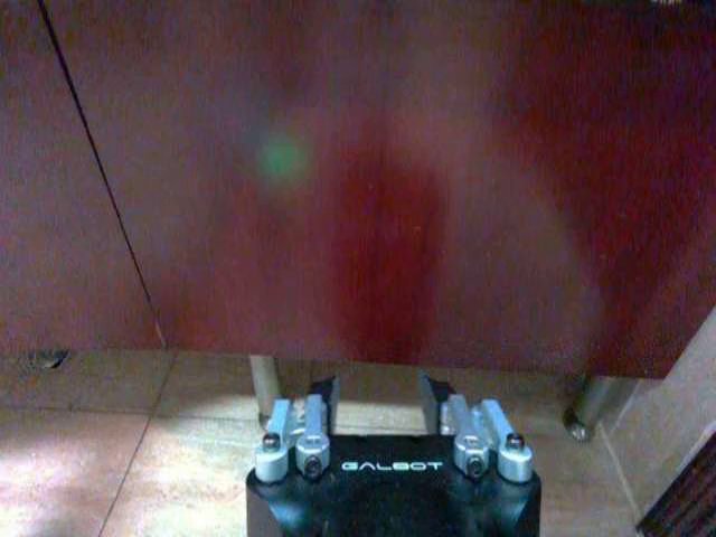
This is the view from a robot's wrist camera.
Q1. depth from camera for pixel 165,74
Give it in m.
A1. About 0.349 meters.

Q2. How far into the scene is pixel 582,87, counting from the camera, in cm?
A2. About 34.0 centimeters.

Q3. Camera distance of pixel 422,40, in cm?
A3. About 32.6 centimeters.

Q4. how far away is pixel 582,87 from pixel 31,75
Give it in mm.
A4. About 532 millimeters.

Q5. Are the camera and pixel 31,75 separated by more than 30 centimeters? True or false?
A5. True.

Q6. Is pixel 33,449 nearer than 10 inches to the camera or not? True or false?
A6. False.

